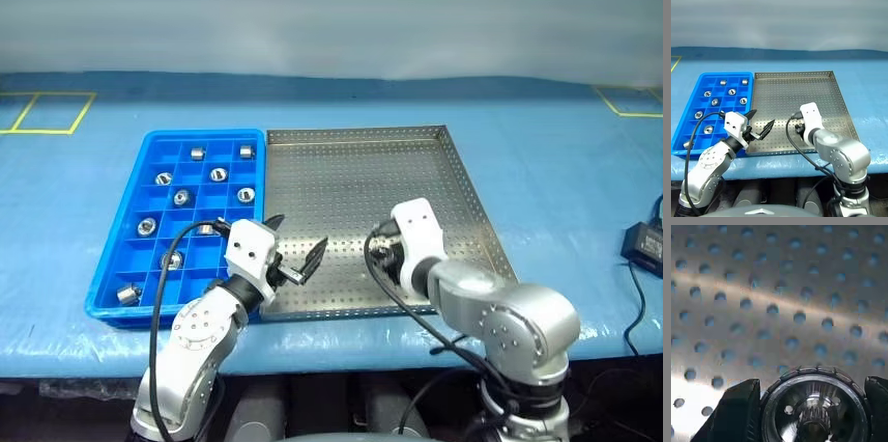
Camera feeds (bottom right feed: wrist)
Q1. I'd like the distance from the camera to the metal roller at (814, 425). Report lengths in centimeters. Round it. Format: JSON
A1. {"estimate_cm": 9}

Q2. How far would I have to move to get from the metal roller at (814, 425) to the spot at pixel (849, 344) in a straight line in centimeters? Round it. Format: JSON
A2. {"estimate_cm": 10}

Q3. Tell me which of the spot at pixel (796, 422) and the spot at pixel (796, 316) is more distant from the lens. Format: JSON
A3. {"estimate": "spot at pixel (796, 316)"}

